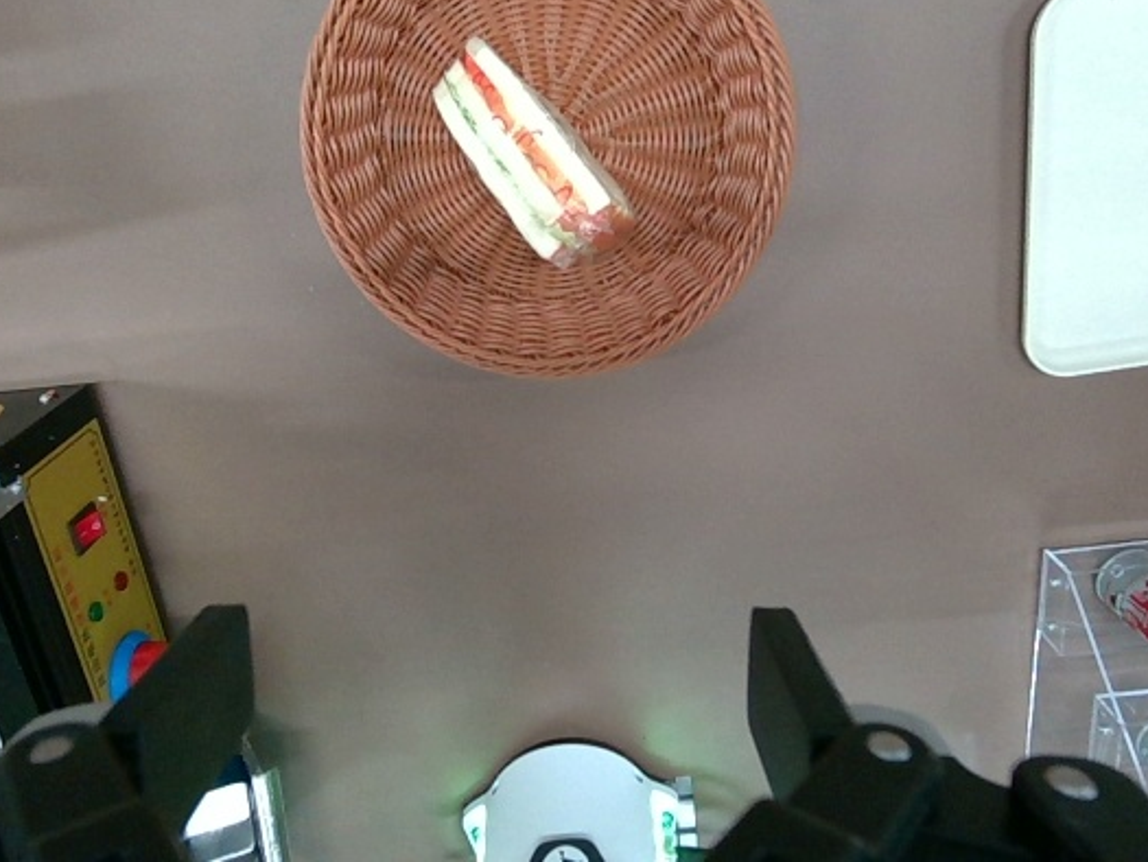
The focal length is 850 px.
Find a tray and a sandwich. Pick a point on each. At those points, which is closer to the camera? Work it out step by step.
Tray: at (1146, 165), depth ≈ 56.3 cm
Sandwich: at (525, 154), depth ≈ 46.6 cm
Comparison: 46.6 < 56.3
Closer: sandwich
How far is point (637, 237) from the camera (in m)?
0.56
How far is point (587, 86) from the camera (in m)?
0.53
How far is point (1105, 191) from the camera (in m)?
0.57
